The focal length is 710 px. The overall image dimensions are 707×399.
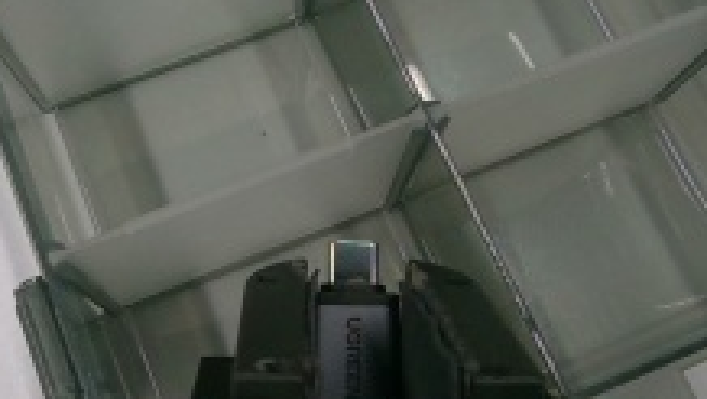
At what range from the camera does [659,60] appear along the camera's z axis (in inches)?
5.45

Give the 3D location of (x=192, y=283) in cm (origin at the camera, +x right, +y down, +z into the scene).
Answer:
(-3.3, 1.7, 14.3)

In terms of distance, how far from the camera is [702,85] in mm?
168

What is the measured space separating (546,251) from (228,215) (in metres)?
0.072

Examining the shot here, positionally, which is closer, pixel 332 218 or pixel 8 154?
pixel 8 154

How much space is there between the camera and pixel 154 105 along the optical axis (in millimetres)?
155

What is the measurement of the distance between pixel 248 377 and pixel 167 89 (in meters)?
0.101

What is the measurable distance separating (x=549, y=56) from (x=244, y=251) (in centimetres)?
8.3

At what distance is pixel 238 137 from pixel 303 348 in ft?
0.282

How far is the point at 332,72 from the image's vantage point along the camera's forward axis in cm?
16.0

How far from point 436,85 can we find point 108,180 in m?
0.075

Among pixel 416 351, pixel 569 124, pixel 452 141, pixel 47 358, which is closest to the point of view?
pixel 416 351

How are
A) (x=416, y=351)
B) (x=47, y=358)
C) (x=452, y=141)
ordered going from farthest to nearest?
(x=452, y=141), (x=47, y=358), (x=416, y=351)

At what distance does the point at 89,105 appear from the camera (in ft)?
0.506

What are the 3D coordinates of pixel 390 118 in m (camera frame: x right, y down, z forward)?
(0.006, -0.015, 0.133)

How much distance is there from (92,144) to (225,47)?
0.037 metres

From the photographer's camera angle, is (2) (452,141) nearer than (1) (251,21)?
Yes

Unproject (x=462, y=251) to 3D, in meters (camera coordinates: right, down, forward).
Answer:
(0.019, 0.009, 0.126)

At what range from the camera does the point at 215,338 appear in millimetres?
140

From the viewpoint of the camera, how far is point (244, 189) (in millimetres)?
109

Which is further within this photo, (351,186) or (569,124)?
(569,124)

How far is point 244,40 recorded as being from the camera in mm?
162

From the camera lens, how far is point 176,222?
0.108m
